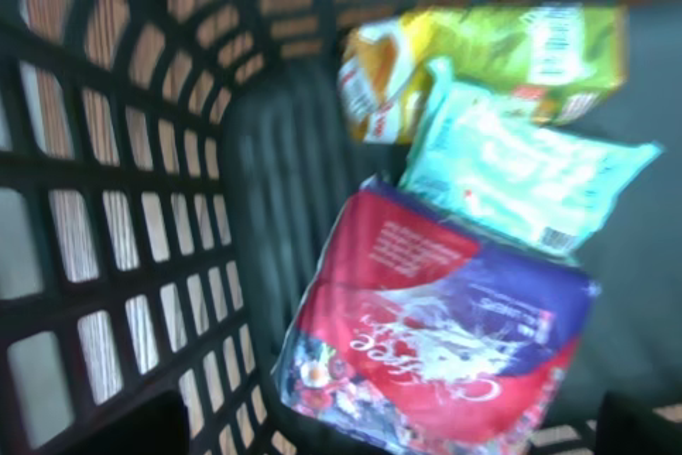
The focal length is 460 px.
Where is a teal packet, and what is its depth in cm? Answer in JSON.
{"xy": [520, 177], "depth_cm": 24.1}
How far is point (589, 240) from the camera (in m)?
0.279
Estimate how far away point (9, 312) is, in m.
0.102
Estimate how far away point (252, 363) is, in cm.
25.2
